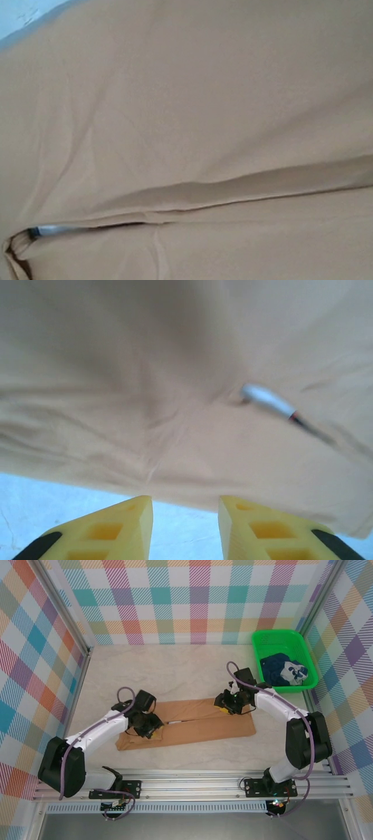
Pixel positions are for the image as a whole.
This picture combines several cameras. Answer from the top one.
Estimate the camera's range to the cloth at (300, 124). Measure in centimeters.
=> 16.1 cm
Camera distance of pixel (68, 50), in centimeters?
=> 22.8 cm
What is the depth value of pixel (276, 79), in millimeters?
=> 162 mm
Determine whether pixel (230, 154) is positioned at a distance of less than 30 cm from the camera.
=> yep
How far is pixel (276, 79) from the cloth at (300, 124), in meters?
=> 0.019 m
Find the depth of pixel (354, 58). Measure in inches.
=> 5.7 in
